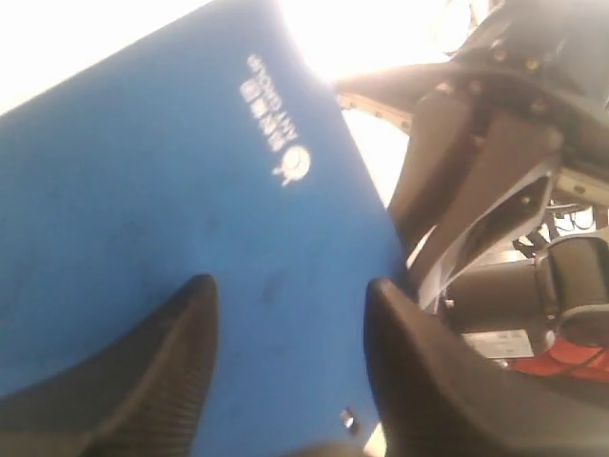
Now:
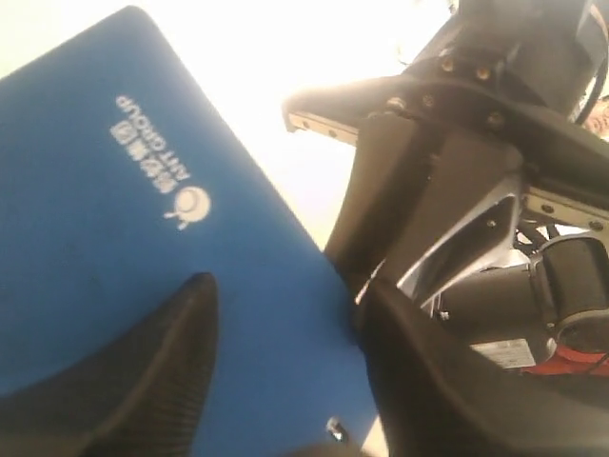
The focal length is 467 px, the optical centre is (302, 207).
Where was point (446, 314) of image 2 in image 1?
[451, 302]
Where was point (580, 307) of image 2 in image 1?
[581, 301]
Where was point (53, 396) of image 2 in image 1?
on the gripper
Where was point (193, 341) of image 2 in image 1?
on the gripper
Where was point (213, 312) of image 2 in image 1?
on the gripper
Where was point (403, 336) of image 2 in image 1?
on the gripper
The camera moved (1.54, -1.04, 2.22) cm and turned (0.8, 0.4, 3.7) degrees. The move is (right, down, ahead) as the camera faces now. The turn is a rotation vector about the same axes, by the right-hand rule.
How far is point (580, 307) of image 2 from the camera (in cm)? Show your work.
Match in image 1: (581, 301)
Lens distortion: small
With the camera's turn undone = (581, 301) rotated by (-0.8, -0.4, -3.7) degrees = (583, 289)
Parallax in y = 289 - 307 = -18 px
Pixels from centre = 289 - 207 = 82 px
Depth = (focal length * move down - pixels from centre * move ahead) / parallax = (467 * (-1.04) - 82 * 2.22) / (-18) = (-485.68 - 182.04) / (-18) = -667.72 / (-18) = 37.1 cm
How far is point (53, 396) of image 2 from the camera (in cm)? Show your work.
Match in image 1: it moves with the camera, so can't triangulate
Depth by eye ~ 6.2 cm
